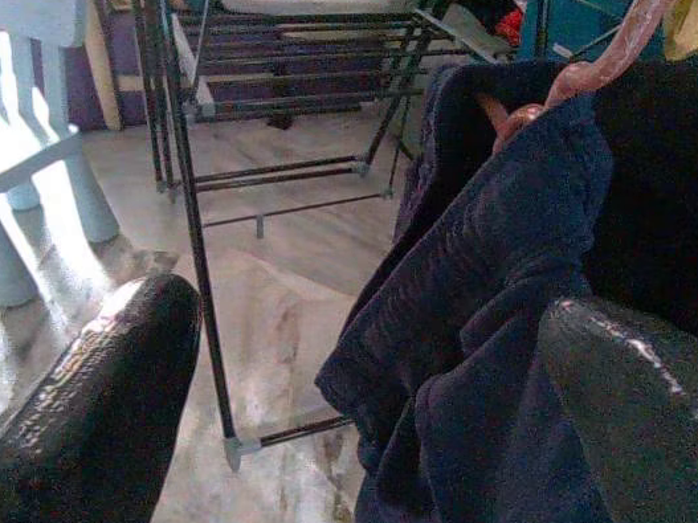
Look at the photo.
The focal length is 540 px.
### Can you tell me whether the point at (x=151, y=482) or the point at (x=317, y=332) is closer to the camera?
the point at (x=151, y=482)

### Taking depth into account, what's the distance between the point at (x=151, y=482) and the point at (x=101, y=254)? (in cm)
approximately 122.4 centimeters

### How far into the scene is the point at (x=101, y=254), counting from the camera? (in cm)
approximately 119.0 centimeters

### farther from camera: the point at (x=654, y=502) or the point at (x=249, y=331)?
the point at (x=249, y=331)

